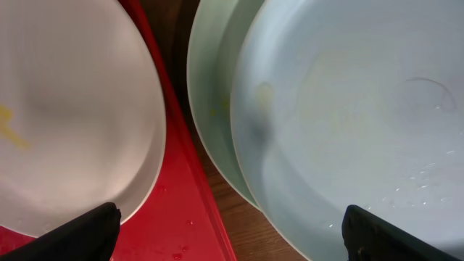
**How far does the TCP still need to travel forward to reach the level of the red tray at <174, 225>?
(1) 9.1 cm (2) 3.6 cm (3) 5.7 cm**
3

**How far does the TCP still need to travel forward to reach the level of the white plate at <65, 109>?
(1) 19.0 cm (2) 8.3 cm (3) 5.4 cm (4) 12.5 cm**
2

**How far does the TCP still need to travel forward to reach the level of the top blue plate at <348, 124>?
(1) 5.5 cm (2) 8.8 cm**
1

**Which way is the white plate at <65, 109> from the fingertips, left or right, and how far?
(1) left: 11.6 cm (2) right: 11.6 cm**
1

**The top blue plate at <348, 124> is on the left or the right of the end effector?
(1) left (2) right**
2

**to point at the red tray at <174, 225> how must the gripper move in left right and up down
(1) right: 4.2 cm and up: 6.6 cm (2) left: 4.2 cm and up: 6.6 cm (3) left: 4.2 cm and down: 6.6 cm (4) right: 4.2 cm and down: 6.6 cm**
3

